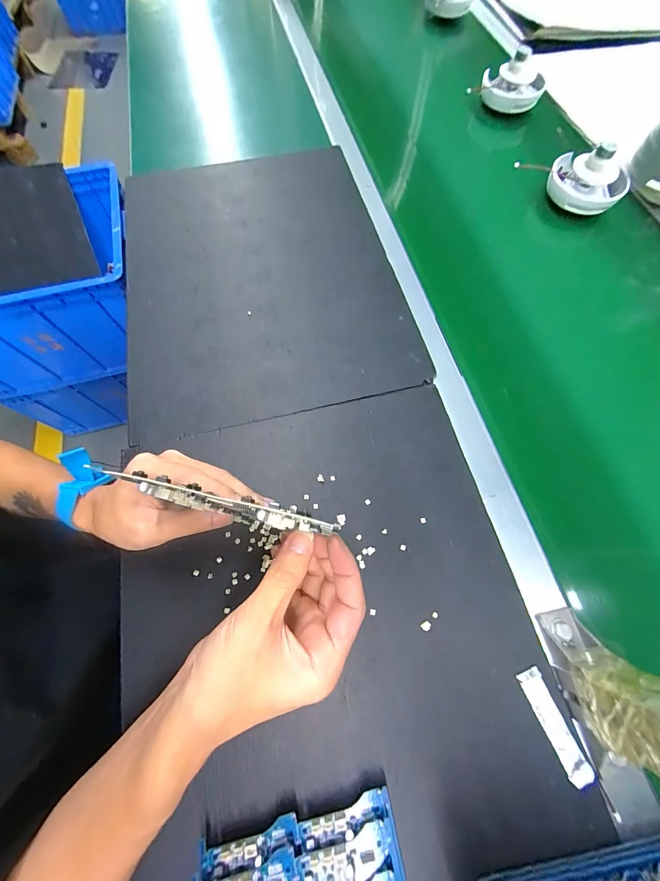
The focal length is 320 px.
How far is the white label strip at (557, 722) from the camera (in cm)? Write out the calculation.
Edge pixels: (526, 670), (587, 786)
Real size ~ 10.7 cm
Size in pixels = sqrt((587 - 526)**2 + (786 - 670)**2) = 131 px
Distance from the camera = focal length * real size / size in pixels = 320 * 10.7 / 131 = 26.1 cm
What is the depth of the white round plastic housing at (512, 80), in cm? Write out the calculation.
Edge pixels: (483, 105), (536, 70)
Real size ~ 11.8 cm
Size in pixels = sqrt((536 - 483)**2 + (105 - 70)**2) = 64 px
Distance from the camera = focal length * real size / size in pixels = 320 * 11.8 / 64 = 59.0 cm
